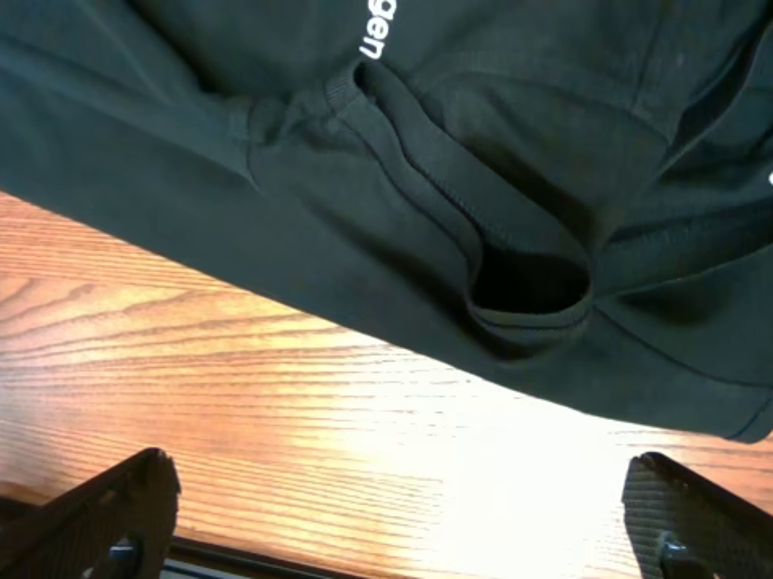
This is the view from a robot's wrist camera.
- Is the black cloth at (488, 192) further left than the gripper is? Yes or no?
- no
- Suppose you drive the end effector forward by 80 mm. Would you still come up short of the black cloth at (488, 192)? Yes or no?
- yes
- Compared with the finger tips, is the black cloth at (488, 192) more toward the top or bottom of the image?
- top
